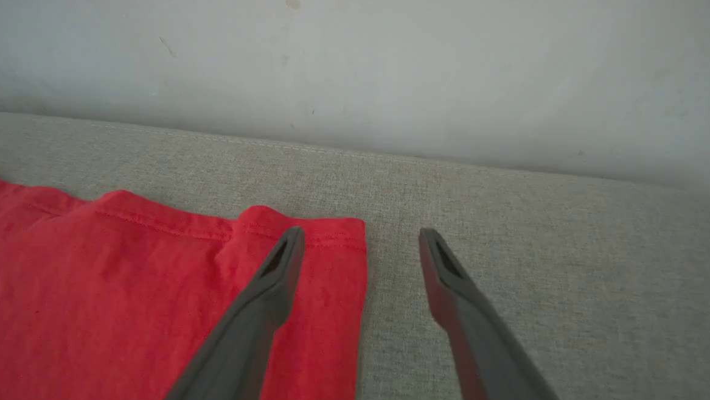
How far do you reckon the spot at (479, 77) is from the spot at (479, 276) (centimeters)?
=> Somewhere around 14.9 cm.
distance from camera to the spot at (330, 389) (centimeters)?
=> Around 14.5 cm.
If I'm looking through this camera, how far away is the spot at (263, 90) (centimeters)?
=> Around 27.8 cm.
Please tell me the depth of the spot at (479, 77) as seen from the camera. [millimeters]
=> Its depth is about 225 mm.
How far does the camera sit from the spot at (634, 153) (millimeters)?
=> It's roughly 271 mm from the lens.
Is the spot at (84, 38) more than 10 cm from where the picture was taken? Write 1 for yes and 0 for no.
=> 1
